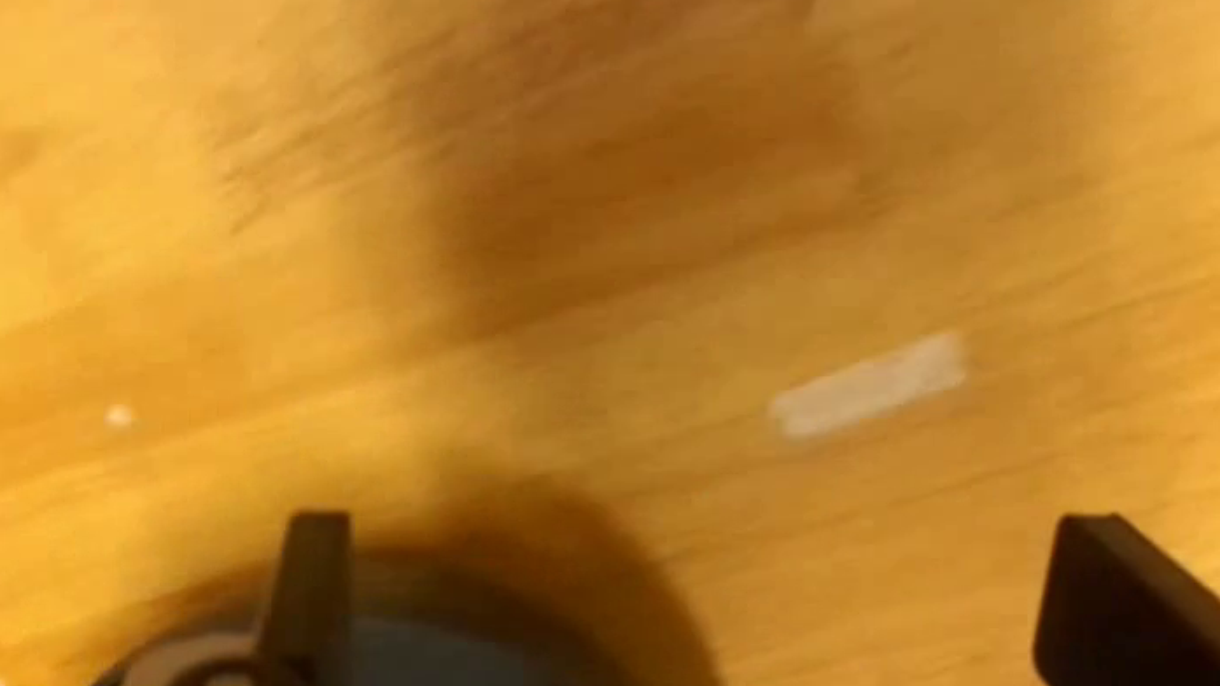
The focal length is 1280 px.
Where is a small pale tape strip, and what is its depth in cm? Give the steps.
Position in the image: (870, 389)
Edge pixels: (773, 425), (967, 352)
Apparent size = √((967 − 773)² + (425 − 352)²) = 207 px
Real size ≈ 4.4 cm
Distance from the camera = focal length × real size / apparent size = 1280 × 4.4 / 207 = 27.2 cm
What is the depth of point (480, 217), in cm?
28.2
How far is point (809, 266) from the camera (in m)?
0.278
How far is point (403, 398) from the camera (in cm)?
30.1
